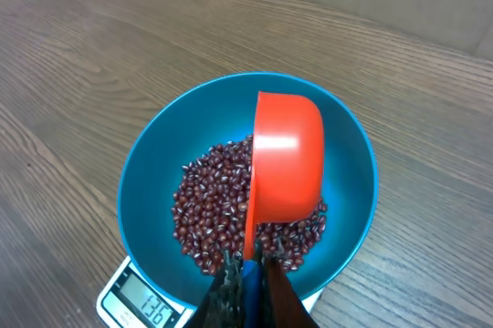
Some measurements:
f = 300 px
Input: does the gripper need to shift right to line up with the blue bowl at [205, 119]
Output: No
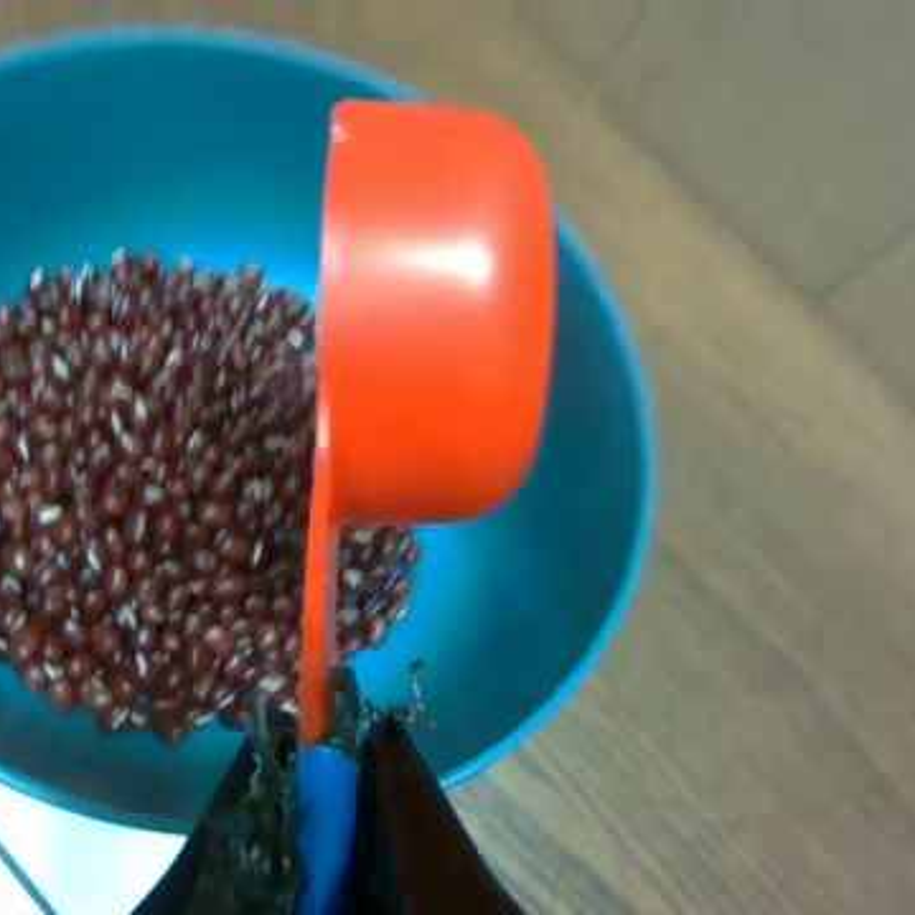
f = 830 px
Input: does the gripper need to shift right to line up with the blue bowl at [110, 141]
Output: No
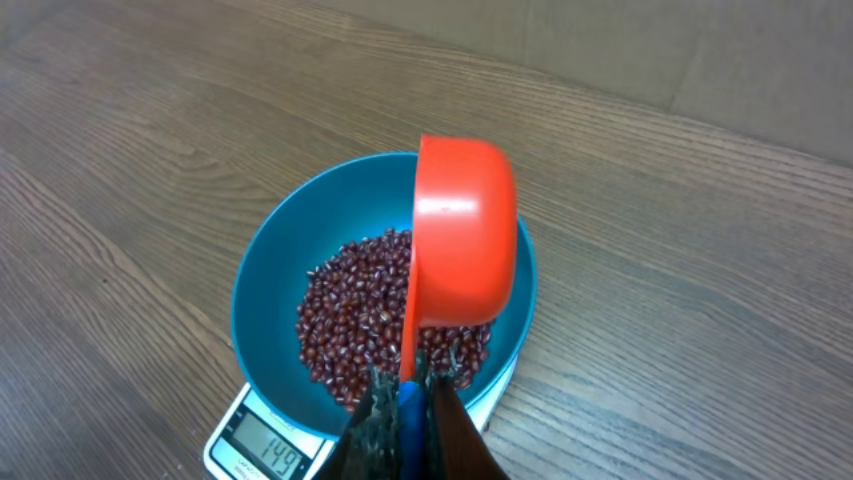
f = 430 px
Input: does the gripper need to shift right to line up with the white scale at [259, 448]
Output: No
